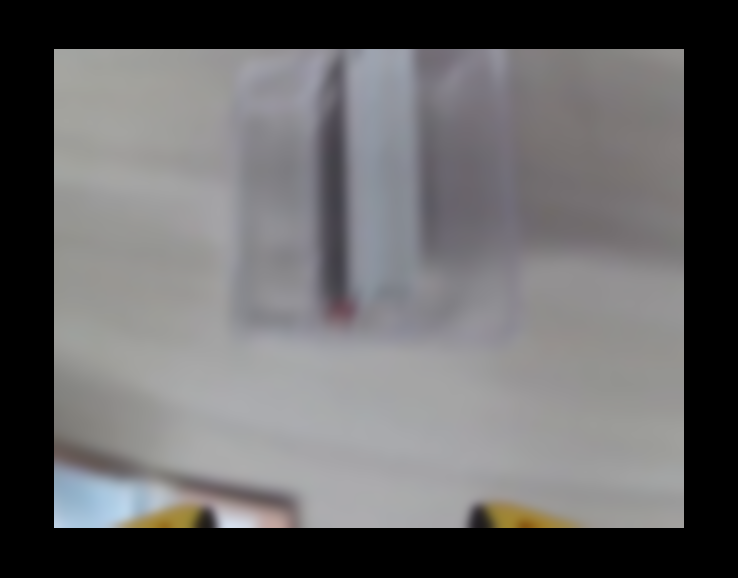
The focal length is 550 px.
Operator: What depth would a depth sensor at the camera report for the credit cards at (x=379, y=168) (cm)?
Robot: 16.2 cm
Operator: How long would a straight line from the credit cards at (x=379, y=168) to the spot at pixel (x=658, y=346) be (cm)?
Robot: 15.0 cm
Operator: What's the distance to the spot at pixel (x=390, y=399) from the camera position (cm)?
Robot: 23.1 cm
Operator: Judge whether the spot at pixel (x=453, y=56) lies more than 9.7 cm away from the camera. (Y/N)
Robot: Y
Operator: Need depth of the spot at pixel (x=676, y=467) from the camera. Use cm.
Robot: 21.3 cm
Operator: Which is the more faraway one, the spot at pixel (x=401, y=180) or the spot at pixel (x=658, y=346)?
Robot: the spot at pixel (x=658, y=346)
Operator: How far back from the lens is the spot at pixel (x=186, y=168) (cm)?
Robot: 24.4 cm
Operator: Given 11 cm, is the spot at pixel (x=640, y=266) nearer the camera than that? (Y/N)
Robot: N
